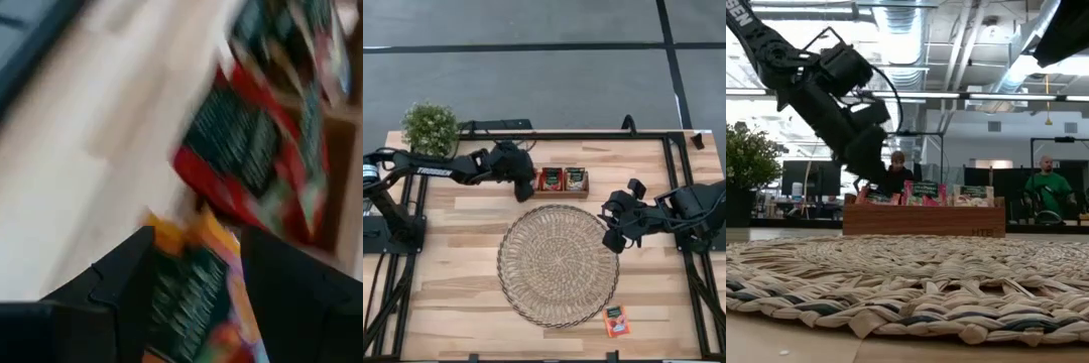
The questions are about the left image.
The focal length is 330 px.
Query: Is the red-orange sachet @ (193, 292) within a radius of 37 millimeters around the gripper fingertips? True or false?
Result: True
